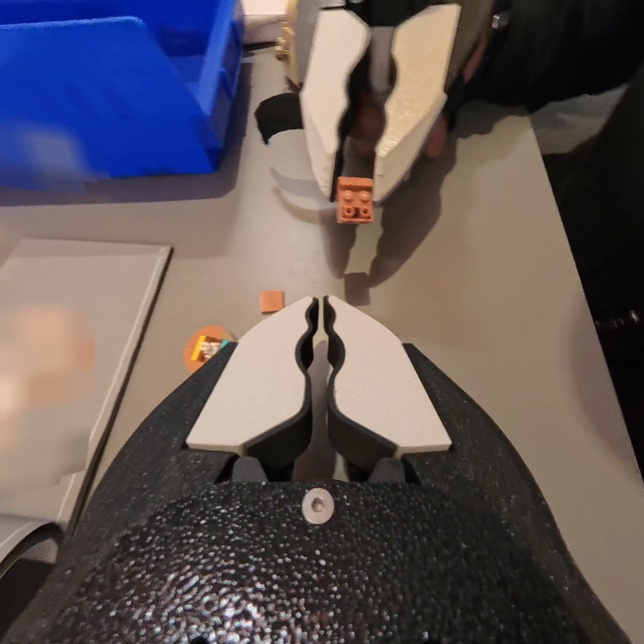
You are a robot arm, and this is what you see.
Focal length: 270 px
Length of the straight line joining point (369, 218) and the grey bench seen at (435, 313)?
(1) 15 cm (2) 9 cm
Answer:
2
Length of the straight line joining point (536, 97) and point (435, 337)?
(1) 46 cm (2) 26 cm (3) 15 cm
Answer:
2
Length of the straight line joining point (467, 256) and point (402, 290)?
(1) 4 cm (2) 6 cm
Answer:
2
Length of the straight line joining point (452, 219) and point (503, 412)?
(1) 14 cm (2) 23 cm (3) 9 cm
Answer:
1
Please tell me the depth of the grey bench seen at (435, 313) as seen from the camera.
(1) 18 cm (2) 13 cm
Answer:
1
